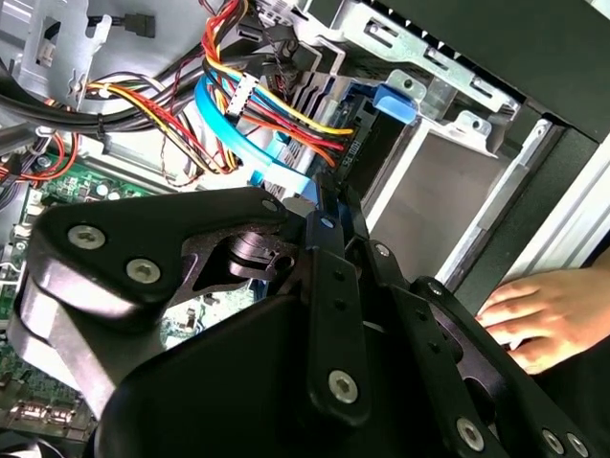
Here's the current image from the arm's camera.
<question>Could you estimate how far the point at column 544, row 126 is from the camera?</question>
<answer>It's roughly 15.4 centimetres from the lens.</answer>
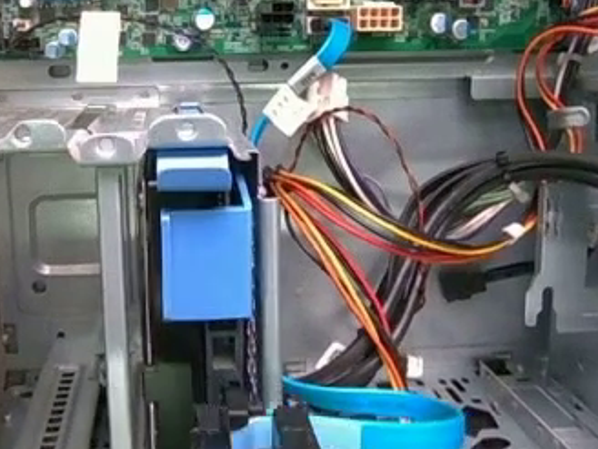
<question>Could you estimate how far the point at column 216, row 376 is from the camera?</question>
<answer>It's roughly 17.8 centimetres from the lens.</answer>
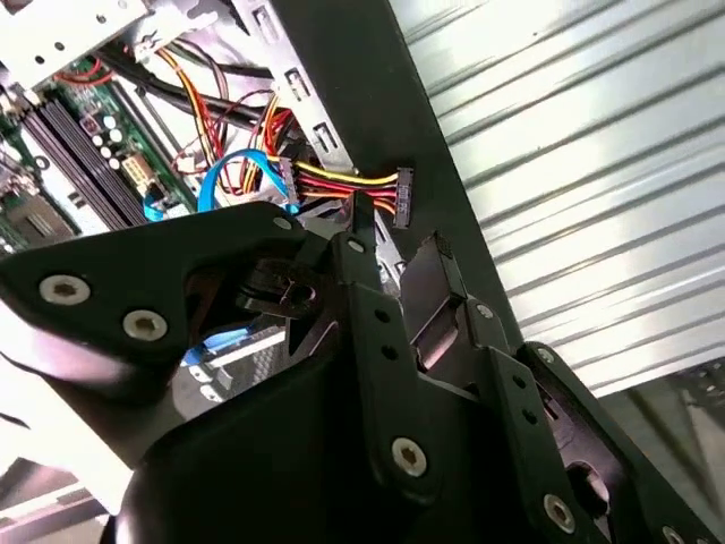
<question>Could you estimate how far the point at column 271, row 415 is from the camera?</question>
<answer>It's roughly 6.9 centimetres from the lens.</answer>
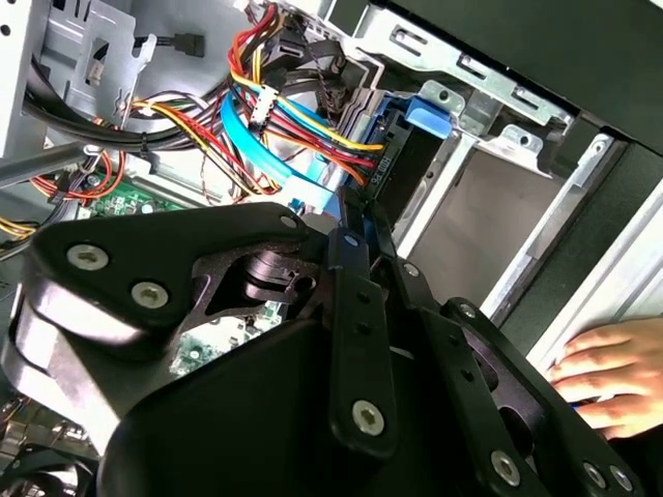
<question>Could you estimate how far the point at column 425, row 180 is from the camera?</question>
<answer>It's roughly 16.6 centimetres from the lens.</answer>
